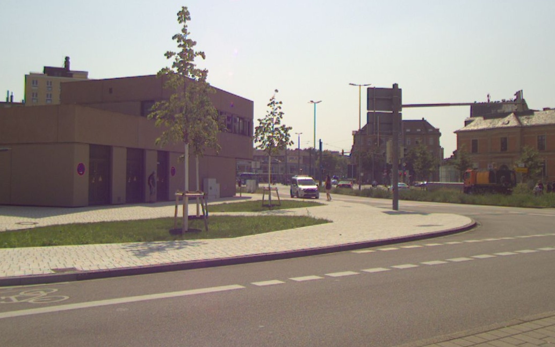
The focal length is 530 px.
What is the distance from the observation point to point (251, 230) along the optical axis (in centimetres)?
1364

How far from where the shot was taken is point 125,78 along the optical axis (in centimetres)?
3276

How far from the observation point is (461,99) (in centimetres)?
2930

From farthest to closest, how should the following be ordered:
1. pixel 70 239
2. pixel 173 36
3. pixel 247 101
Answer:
1. pixel 247 101
2. pixel 173 36
3. pixel 70 239

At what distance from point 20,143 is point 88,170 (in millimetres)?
3501

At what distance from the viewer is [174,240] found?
11054 mm

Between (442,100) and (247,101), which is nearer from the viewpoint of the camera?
(442,100)

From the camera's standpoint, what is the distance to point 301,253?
10027 millimetres

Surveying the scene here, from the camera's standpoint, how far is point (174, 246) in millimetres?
10143

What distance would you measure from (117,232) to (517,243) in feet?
31.2

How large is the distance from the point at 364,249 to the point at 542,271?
3175 mm

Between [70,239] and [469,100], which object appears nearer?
[70,239]

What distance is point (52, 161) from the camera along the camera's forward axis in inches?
919

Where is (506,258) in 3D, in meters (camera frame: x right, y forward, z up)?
(3.85, 9.41, -1.37)

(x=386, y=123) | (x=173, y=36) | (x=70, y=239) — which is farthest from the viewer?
(x=386, y=123)

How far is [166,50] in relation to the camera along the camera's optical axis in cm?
1411

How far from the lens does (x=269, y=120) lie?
2772 cm

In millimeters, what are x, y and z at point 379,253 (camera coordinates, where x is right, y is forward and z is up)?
(1845, 10070, -1420)

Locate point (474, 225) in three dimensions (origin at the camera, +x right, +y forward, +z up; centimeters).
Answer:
(581, 1645, -147)

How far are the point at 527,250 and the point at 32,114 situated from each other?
69.6ft

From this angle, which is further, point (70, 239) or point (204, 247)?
point (70, 239)

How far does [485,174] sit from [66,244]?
52.9m

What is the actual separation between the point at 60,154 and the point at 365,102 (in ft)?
50.1
